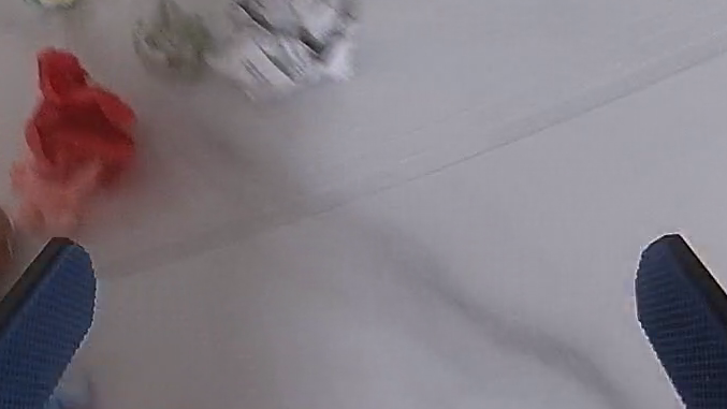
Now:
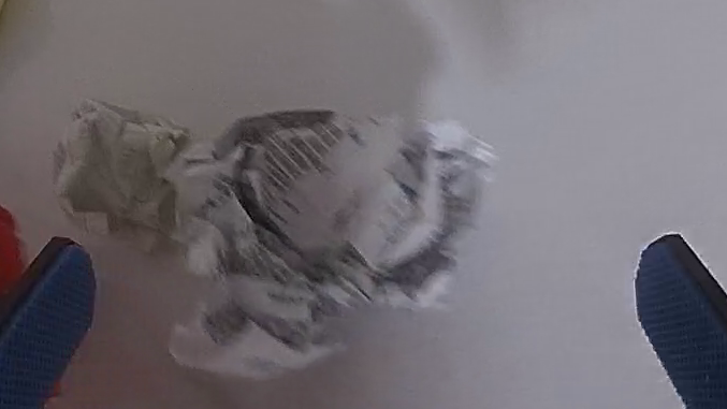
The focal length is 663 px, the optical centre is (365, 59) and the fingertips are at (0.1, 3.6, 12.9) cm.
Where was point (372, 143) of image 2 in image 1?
out of view
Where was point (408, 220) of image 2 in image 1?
[325, 9]
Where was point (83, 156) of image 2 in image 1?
[155, 21]
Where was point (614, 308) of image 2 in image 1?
[460, 71]
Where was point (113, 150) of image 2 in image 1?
[170, 19]
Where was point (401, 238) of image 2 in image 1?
[323, 18]
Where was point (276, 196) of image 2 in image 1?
out of view
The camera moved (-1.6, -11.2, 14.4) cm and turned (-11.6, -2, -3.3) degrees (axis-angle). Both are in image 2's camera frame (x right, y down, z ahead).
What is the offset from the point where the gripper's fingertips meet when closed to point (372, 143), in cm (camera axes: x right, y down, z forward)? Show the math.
Same point in image 1: out of view, so can't triangulate
Estimated depth ~ 12.4 cm
Right of the camera = (x - centre x) * depth / focal length = (372 - 365) * 12.4 / 663 = 0.1 cm
Down from the camera = (y - centre y) * depth / focal length = (143 - 59) * 12.4 / 663 = 1.6 cm
Offset = (right, down, depth) - fingertips = (0.1, 1.6, 12.4) - (0.1, 3.6, 12.9) = (0.0, -2.0, -0.5) cm
Between the fingers? no
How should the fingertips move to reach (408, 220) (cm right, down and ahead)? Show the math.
Same point in image 1: (325, 9)
Lens distortion: small
Without the rotation = (325, 9) rotated by (11.6, 2, 3.3) degrees = (354, -131)
Disparity in y = -131 - 220 = -351 px
Pixels from centre = -131 - 59 = -190 px
Depth = (focal length * move down - pixels from centre * move ahead) / disparity = (663 * (-11.2) - (-190) * 14.4) / (-351) = (-7425.6 - (-2736)) / (-351) = -4689.6 / (-351) = 13.4 cm
Right of the camera = (x - centre x) * depth / focal length = (408 - 365) * 13.4 / 663 = 0.9 cm
Down from the camera = (y - centre y) * depth / focal length = (220 - 59) * 13.4 / 663 = 3.3 cm
Offset = (right, down, depth) - fingertips = (0.9, 3.3, 13.4) - (0.1, 3.6, 12.9) = (0.8, -0.3, 0.5) cm
Between the fingers? maybe
